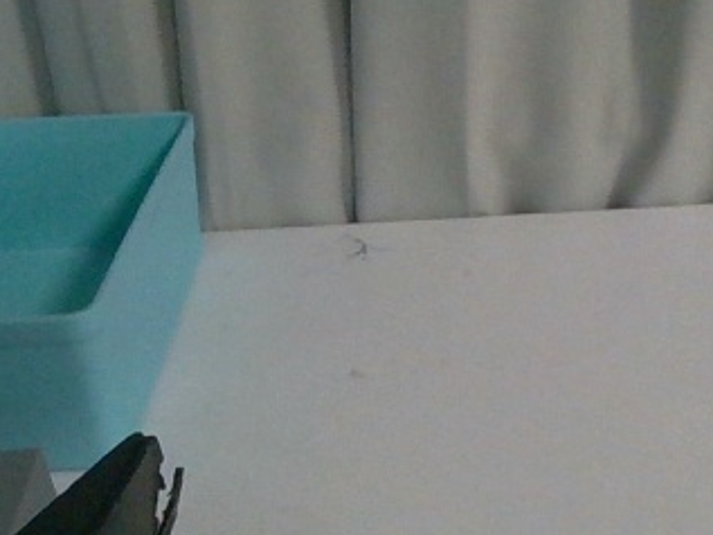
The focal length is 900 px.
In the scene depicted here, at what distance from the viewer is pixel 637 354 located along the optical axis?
1.735 ft

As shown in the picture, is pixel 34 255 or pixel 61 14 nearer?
pixel 61 14

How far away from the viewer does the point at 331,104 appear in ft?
2.053

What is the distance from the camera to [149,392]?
0.515 m

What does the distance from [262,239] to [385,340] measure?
154 mm

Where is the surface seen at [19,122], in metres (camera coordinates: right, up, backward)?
(-0.222, 0.096, -0.601)

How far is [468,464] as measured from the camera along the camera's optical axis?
46.3cm

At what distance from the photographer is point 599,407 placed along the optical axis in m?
0.492

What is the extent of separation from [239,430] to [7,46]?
303 mm

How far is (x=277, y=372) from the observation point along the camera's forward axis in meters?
0.536

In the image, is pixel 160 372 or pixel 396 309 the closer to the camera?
pixel 160 372

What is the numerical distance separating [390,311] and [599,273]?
147 millimetres

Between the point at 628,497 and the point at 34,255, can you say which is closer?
the point at 628,497

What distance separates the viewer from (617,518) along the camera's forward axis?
1.398ft

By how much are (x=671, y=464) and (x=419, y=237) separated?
0.263 meters

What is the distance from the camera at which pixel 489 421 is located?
49.0 cm

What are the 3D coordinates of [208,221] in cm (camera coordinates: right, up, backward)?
(-10.8, 3.4, -66.8)

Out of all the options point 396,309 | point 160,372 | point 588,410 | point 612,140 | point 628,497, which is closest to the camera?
point 628,497

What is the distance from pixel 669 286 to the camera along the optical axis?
0.584 m

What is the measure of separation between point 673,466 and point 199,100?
379 millimetres

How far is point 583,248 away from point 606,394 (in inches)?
6.07

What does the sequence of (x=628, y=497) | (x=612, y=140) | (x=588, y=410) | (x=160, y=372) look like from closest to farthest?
(x=628, y=497) → (x=588, y=410) → (x=160, y=372) → (x=612, y=140)

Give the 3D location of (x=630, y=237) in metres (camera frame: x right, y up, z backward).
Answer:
(0.199, 0.022, -0.638)
